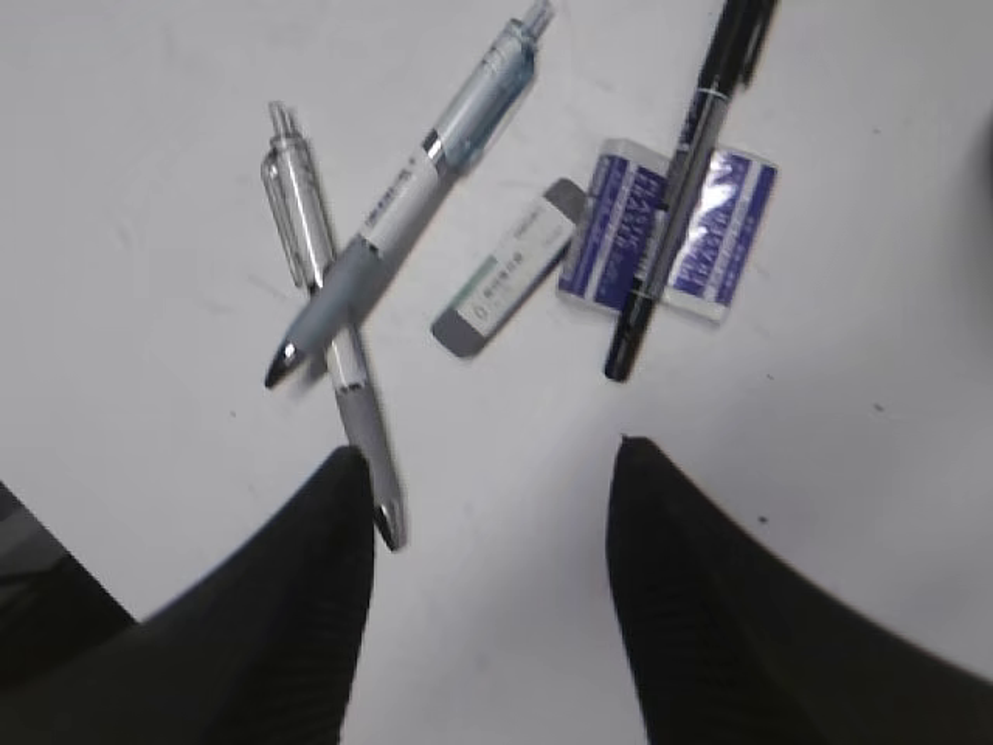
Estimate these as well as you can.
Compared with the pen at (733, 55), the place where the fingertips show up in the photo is lower.
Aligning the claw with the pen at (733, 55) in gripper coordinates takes 7.2 centimetres right and 5.8 centimetres up.
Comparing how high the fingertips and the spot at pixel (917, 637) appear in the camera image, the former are higher.
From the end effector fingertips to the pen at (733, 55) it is 16.2 centimetres.
